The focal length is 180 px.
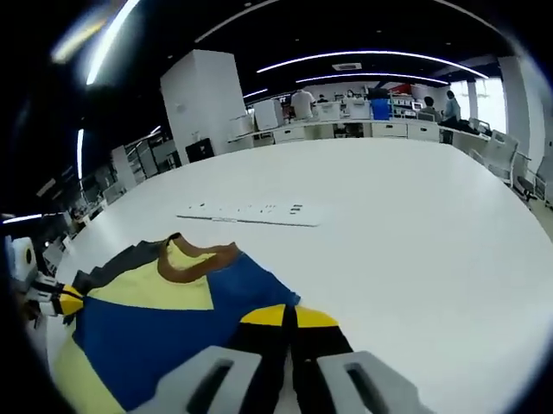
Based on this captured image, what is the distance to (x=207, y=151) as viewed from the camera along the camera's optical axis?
2320 mm

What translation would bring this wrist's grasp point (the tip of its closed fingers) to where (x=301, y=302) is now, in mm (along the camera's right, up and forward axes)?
(0, -7, 4)

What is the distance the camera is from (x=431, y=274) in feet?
0.378

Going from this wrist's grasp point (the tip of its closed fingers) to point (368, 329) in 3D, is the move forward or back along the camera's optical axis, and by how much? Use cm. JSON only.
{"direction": "back", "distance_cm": 2.9}

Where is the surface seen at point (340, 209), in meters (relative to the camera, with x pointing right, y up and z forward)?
(0.072, 0.016, 0.232)

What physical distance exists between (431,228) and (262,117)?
2329 millimetres

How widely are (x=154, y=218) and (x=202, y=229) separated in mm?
225

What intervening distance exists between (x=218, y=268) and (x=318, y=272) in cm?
10.0

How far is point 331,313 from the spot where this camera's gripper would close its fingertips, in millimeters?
26

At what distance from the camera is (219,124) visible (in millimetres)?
2360

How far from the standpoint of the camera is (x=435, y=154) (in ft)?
1.222

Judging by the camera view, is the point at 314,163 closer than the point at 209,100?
Yes

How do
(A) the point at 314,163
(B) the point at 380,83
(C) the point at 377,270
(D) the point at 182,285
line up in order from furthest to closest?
1. (B) the point at 380,83
2. (A) the point at 314,163
3. (D) the point at 182,285
4. (C) the point at 377,270

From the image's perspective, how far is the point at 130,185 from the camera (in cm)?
404.6

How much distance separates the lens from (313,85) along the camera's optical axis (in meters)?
4.775

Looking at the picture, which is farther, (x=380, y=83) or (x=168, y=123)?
(x=380, y=83)

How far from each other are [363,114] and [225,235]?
2113 mm

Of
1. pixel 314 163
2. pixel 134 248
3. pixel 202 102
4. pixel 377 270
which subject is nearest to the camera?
pixel 377 270

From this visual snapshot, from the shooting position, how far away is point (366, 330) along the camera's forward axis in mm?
98

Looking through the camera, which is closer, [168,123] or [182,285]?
[182,285]

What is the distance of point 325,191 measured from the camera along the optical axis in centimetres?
28.7

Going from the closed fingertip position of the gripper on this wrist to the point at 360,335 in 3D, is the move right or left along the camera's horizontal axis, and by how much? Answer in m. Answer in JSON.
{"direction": "right", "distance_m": 0.038}

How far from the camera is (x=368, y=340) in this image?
3.61 inches

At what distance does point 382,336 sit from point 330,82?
260.13 inches

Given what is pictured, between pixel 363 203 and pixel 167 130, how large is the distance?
3768mm

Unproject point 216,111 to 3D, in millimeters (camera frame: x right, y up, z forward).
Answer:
(-1057, 1675, 2258)

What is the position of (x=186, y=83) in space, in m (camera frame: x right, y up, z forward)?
(-1.528, 2.125, 1.864)
